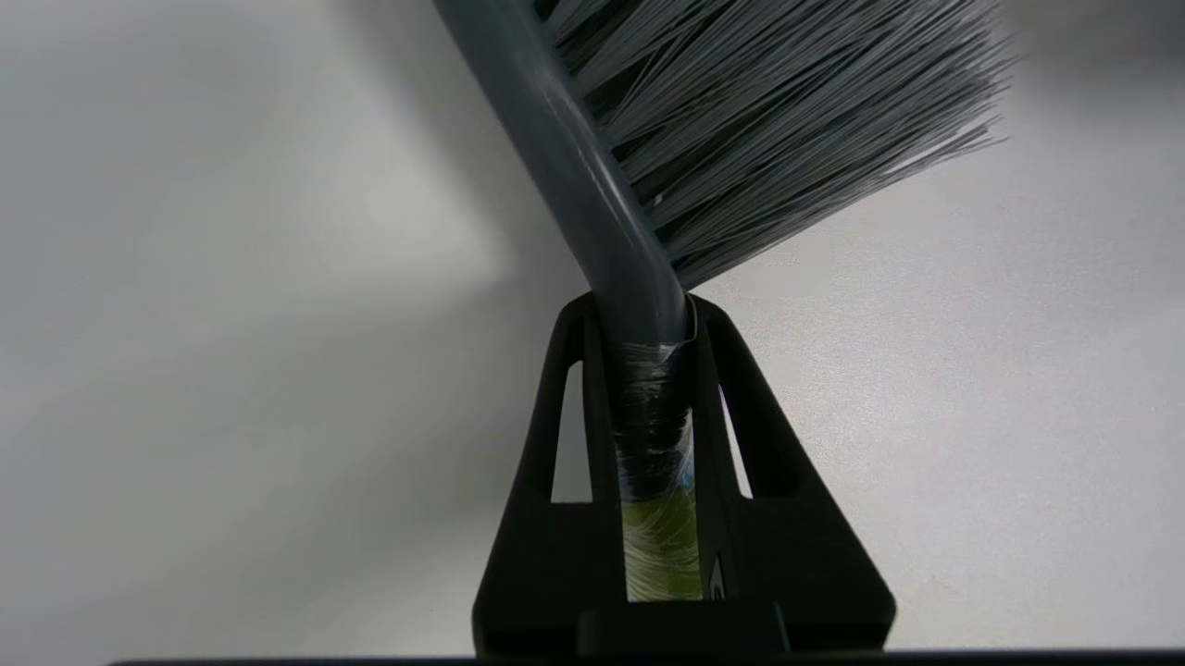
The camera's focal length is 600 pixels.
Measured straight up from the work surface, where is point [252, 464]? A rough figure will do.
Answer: Approximately 0 inches
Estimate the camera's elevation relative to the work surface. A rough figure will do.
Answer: Approximately 6 inches
